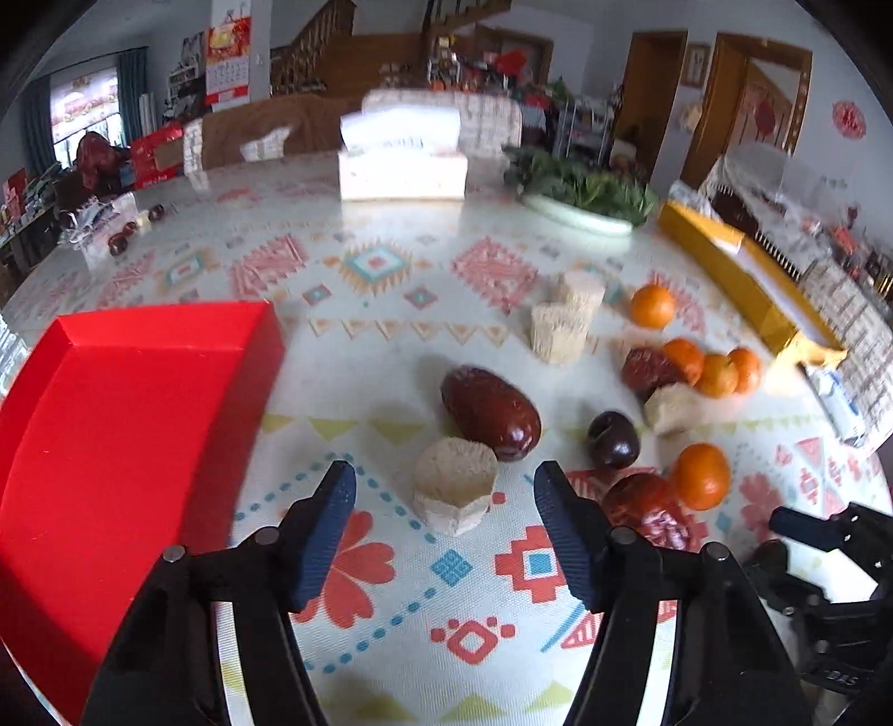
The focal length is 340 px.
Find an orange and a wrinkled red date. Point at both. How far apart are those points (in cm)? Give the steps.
Orange: pixel (702, 474), depth ≈ 12.3 cm
Wrinkled red date: pixel (488, 409), depth ≈ 13.6 cm
Offset in the image plane ≈ 10.8 cm
Depth offset = 13.6 - 12.3 = 1.3 cm
Total distance = √(offset in the image plane² + depth offset²) = √(10.8² + 1.3²) = 10.9 cm
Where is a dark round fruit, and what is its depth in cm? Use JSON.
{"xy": [612, 439], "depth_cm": 13.7}
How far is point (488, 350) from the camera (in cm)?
19.6
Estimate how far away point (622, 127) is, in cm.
259.6
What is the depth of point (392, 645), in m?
0.094
